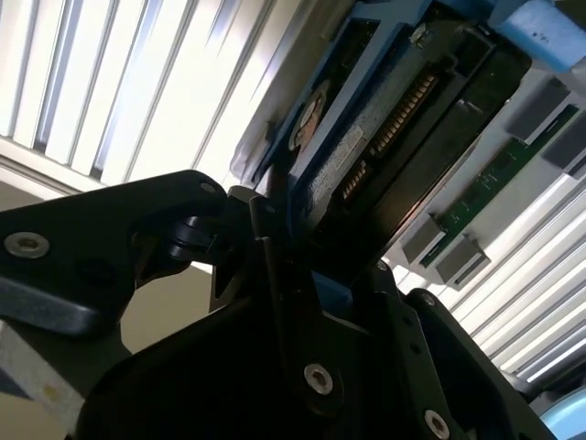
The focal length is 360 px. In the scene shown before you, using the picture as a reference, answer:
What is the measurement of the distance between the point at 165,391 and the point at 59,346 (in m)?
0.020

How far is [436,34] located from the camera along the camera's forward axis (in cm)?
9.6

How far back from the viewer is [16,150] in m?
0.268

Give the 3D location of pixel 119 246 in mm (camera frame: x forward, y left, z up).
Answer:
(77, 37, -6)

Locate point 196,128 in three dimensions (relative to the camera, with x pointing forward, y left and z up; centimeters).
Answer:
(25.5, 6.7, 6.3)

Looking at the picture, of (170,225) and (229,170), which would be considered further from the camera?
(229,170)

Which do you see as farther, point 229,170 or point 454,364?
point 229,170

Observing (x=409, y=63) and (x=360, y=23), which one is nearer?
(x=409, y=63)

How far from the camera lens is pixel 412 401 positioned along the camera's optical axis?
70 millimetres

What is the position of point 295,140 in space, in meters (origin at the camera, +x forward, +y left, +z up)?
(0.183, -0.002, 0.039)

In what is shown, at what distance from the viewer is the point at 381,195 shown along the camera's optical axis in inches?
4.11

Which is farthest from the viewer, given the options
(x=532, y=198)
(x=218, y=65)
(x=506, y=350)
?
(x=506, y=350)

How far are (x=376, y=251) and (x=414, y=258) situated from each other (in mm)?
186

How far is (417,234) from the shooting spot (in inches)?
10.95

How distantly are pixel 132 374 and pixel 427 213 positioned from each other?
9.81 inches

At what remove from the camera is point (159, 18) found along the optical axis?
8.66 inches

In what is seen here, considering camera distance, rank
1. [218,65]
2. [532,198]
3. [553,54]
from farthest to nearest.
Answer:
[532,198] > [218,65] > [553,54]

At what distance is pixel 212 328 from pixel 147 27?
21.7 centimetres

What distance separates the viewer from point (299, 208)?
0.428ft

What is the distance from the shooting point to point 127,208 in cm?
8.8

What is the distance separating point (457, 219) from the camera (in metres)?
0.264

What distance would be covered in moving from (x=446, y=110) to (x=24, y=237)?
0.099m
